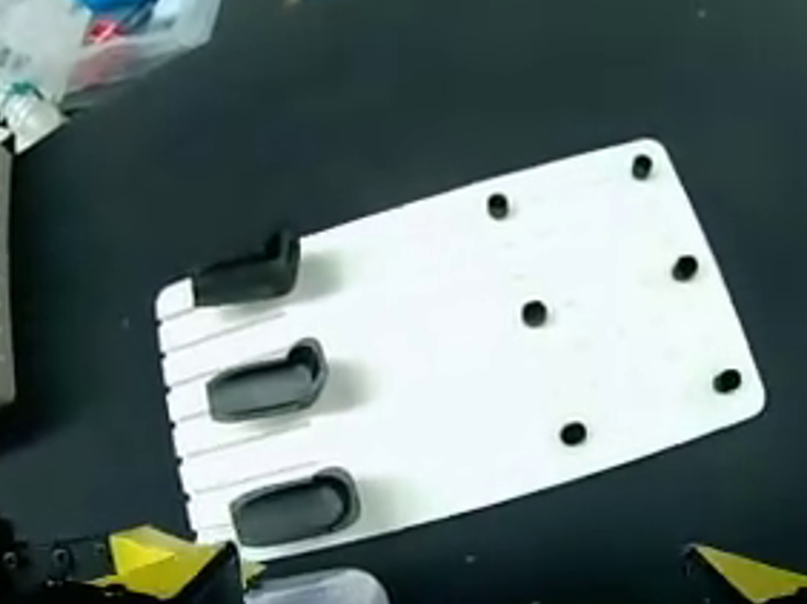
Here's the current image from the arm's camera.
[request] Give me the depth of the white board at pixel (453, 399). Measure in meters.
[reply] 0.289 m
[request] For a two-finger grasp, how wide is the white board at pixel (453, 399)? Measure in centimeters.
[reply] 15.9 cm
